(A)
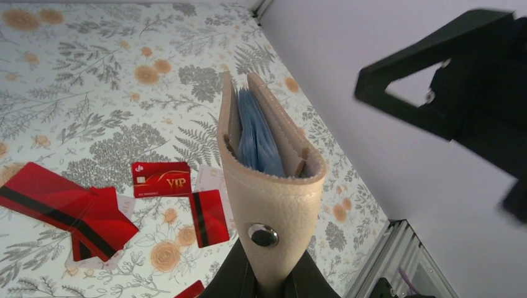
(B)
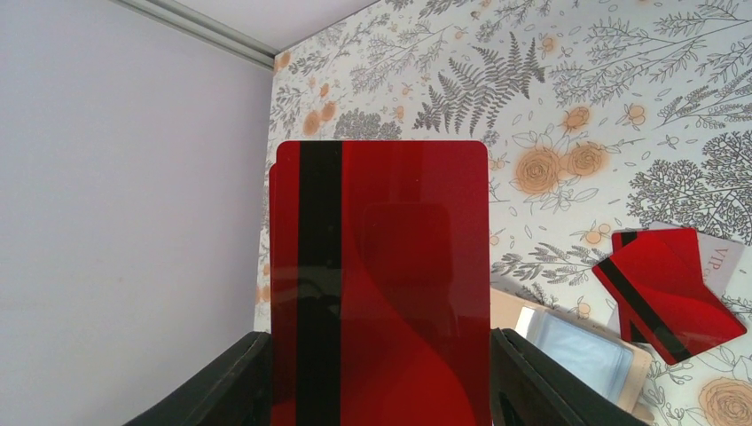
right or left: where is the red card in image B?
right
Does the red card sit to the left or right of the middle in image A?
left
